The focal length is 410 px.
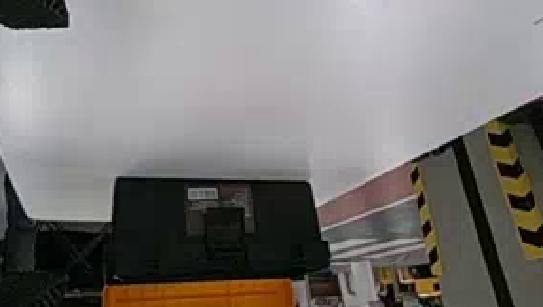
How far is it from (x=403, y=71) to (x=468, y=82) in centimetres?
8.4

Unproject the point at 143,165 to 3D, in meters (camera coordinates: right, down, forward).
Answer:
(-0.188, 0.018, 0.585)

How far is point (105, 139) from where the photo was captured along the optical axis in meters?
0.49

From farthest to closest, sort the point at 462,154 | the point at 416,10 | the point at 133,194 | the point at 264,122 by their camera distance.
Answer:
1. the point at 462,154
2. the point at 133,194
3. the point at 264,122
4. the point at 416,10

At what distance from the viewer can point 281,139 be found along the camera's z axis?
0.55 metres

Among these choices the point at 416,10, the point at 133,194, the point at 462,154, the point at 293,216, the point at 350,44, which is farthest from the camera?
the point at 462,154

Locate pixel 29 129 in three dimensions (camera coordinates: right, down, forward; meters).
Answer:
(-0.278, -0.027, 0.443)

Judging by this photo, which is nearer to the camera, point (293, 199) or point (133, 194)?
point (133, 194)

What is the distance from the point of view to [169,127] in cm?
47.7

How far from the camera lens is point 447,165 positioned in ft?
9.20

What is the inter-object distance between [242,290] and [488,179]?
2189 mm

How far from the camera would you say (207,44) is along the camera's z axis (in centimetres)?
33.8

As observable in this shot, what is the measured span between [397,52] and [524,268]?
2.46 m

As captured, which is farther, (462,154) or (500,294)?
(462,154)

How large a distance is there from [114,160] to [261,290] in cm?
43.4

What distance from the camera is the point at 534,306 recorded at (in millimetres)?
2330

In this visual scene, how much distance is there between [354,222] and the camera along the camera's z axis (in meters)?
5.14

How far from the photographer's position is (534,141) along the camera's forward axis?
249.0 centimetres

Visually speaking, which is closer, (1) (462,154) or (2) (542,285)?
(1) (462,154)

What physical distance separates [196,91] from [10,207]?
7.902ft

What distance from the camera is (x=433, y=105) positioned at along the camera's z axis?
0.50 metres

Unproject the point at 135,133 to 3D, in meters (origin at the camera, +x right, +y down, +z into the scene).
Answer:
(-0.164, -0.024, 0.481)

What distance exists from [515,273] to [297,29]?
2.56 m
